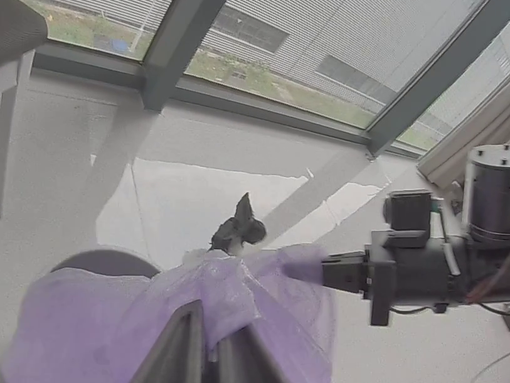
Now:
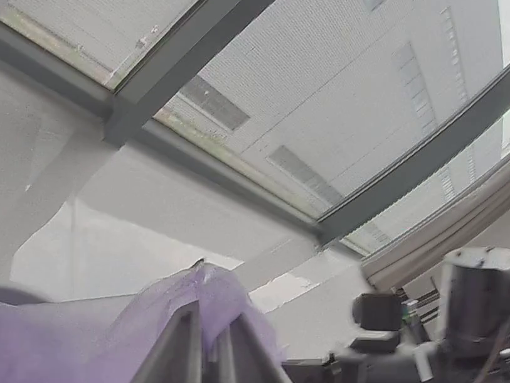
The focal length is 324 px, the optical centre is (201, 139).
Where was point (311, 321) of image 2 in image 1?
[365, 225]
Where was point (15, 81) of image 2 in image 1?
[55, 82]
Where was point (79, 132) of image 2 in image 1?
[122, 107]
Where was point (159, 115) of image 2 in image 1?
[193, 64]
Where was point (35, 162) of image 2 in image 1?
[93, 146]
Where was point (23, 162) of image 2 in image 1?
[83, 149]
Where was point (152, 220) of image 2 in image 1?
[203, 167]
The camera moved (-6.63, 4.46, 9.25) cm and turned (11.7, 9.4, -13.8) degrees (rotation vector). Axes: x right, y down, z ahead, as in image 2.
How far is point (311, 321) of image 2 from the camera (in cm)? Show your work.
Match in image 1: (365, 225)
Lens distortion: too large to triangulate
Depth by eye ≈ 113.4 cm
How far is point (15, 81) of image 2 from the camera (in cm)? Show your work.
Match in image 1: (55, 82)
Lens distortion: too large to triangulate
Depth by eye ≈ 78.7 cm
